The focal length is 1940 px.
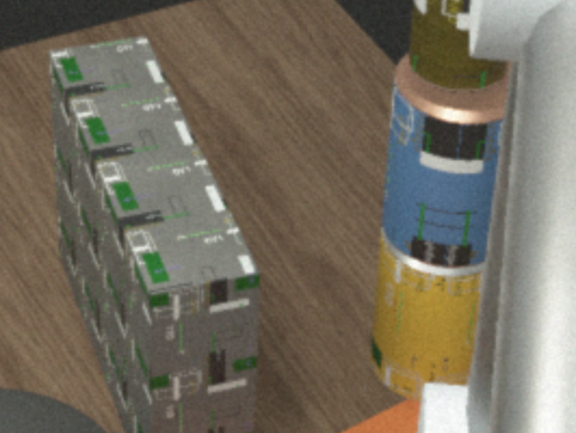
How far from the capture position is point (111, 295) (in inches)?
42.71

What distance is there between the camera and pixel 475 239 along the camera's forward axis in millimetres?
1063

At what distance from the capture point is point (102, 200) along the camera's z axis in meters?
1.057

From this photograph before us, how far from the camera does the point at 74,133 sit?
110.2 cm

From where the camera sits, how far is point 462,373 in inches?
44.72
